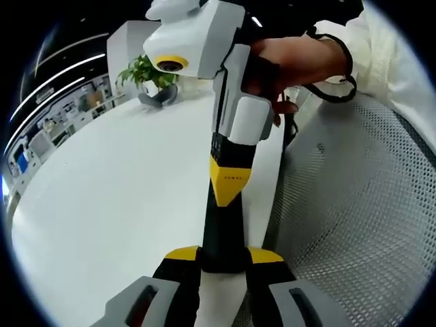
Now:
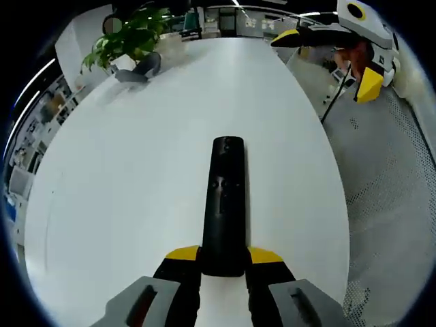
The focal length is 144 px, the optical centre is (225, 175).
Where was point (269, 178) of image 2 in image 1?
[186, 189]
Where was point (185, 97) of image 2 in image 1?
[175, 125]
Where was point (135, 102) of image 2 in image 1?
[144, 122]
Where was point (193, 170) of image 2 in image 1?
[144, 172]
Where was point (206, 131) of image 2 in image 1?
[169, 150]
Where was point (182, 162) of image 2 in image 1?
[142, 166]
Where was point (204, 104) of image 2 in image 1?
[182, 132]
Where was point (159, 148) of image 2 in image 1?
[136, 155]
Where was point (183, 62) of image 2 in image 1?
[197, 97]
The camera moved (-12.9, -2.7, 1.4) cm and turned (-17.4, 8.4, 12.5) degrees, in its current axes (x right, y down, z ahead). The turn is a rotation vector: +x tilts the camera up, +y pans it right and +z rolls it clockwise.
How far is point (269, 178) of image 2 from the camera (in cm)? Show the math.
Match in image 1: (186, 189)
Lens distortion: small
Corrected for the turn = (186, 189) rotated by (17.4, -8.4, -12.5) degrees = (161, 156)
Disparity in x = 161 - 269 = -108 px
Pixels from centre = 161 - 225 = -64 px
Depth = (focal length * move right - pixels from centre * move ahead) / disparity = (144 * (-12.9) - (-64) * 1.4) / (-108) = (-1857.6 - (-89.6)) / (-108) = -1768 / (-108) = 16.4 cm
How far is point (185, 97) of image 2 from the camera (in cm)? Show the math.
Match in image 1: (175, 125)
Lens distortion: too large to triangulate
Estimated depth ~ 25.5 cm
